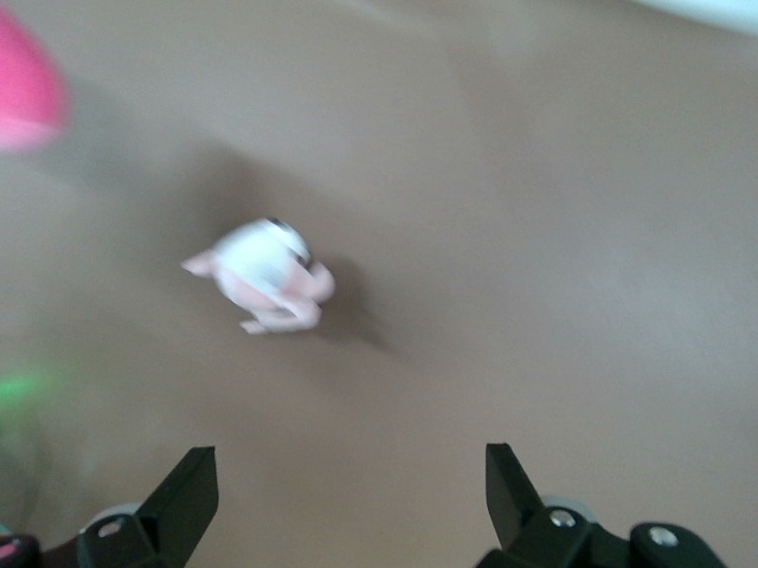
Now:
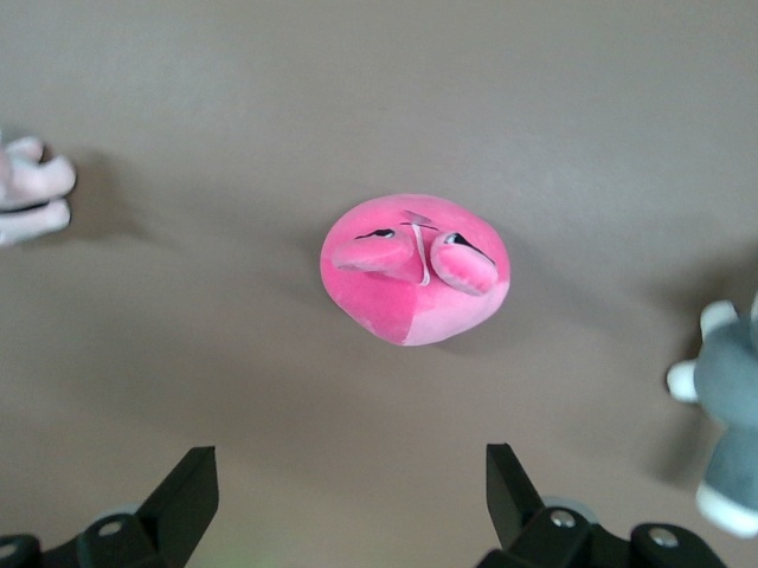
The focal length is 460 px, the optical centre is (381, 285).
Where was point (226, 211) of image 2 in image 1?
[468, 340]
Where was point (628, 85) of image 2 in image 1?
out of view
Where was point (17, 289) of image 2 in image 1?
[246, 367]
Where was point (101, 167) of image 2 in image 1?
[355, 279]
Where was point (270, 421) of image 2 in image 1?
[468, 540]
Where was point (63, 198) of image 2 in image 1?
[312, 298]
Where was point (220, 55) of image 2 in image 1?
[492, 208]
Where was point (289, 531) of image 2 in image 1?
out of view
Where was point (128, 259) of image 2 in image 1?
[361, 363]
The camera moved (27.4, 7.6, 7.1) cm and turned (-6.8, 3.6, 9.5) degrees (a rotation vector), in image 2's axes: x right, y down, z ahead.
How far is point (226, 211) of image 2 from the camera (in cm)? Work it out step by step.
In image 1: (468, 340)
Lens distortion: small
Corrected for the turn = (468, 340) rotated by (6.8, -3.6, -9.5) degrees = (441, 273)
Parallax in x = 441 - 226 = 215 px
Pixels from centre = 441 - 381 = 60 px
Depth = (focal length * move right - pixels from centre * move ahead) / parallax = (460 * 27.4 - 60 * 7.1) / 215 = (12604 - 426) / 215 = 12178 / 215 = 56.6 cm
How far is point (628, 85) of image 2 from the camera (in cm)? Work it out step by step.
In image 1: out of view, so can't triangulate
Estimated depth ~ 46.6 cm
